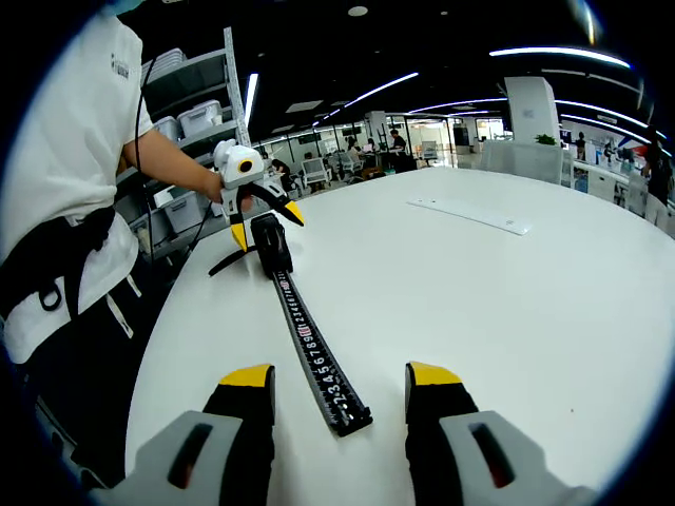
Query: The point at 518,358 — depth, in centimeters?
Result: The camera is separated from the point at 518,358 by 11.9 cm.
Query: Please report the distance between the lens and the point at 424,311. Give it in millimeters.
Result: The camera is separated from the point at 424,311 by 196 mm.
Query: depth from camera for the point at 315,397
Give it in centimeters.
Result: The distance from the camera to the point at 315,397 is 14.0 cm.
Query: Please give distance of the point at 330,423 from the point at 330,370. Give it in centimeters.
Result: Between the point at 330,423 and the point at 330,370, the distance is 4.2 cm.
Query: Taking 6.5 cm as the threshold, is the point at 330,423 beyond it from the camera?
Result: Yes.
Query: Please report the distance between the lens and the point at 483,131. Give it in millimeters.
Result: From the lens, the point at 483,131 is about 4389 mm away.
